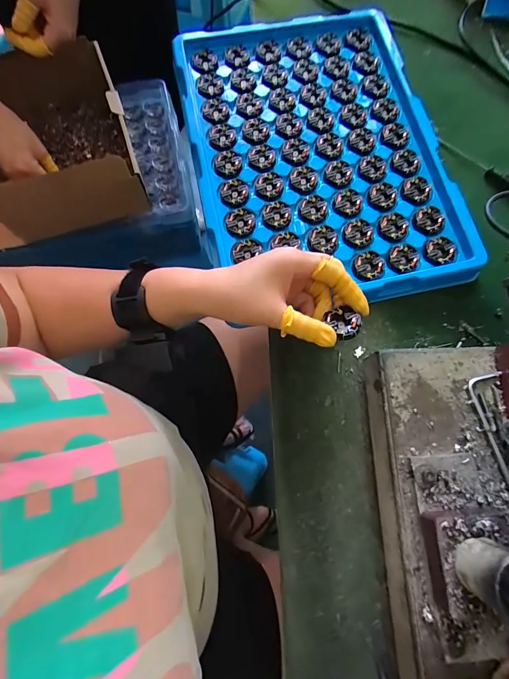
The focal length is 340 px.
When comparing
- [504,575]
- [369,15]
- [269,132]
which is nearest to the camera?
[504,575]

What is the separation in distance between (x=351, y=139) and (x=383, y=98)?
7.7 cm

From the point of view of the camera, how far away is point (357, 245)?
14.18 inches

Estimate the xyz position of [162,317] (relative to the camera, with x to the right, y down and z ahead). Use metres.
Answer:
(-0.082, -0.020, 0.303)

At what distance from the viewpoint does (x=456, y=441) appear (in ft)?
0.892

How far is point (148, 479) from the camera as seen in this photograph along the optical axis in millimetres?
230

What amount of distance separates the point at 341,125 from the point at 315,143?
41 mm

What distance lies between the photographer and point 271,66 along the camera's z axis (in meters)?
0.424

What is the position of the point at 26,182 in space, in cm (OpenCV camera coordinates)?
(-29.2, -20.1, 43.1)

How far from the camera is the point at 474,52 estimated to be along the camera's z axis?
44.9 cm

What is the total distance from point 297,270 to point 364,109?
0.279m

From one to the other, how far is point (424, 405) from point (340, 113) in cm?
35.4

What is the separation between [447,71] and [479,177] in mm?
159

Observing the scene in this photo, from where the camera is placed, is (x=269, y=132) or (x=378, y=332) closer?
(x=378, y=332)

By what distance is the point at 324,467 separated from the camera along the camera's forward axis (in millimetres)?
309

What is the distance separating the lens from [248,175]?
37.9cm

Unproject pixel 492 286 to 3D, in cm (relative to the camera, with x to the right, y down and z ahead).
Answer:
(25.8, -5.7, 36.4)

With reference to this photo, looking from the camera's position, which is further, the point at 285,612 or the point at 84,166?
the point at 84,166

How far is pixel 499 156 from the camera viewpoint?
1.367ft

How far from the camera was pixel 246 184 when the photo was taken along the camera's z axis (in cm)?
37.5

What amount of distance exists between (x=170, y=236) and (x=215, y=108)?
248mm

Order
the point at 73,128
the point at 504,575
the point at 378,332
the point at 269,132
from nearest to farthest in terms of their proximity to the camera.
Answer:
the point at 504,575, the point at 378,332, the point at 269,132, the point at 73,128

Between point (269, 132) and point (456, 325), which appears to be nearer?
point (456, 325)
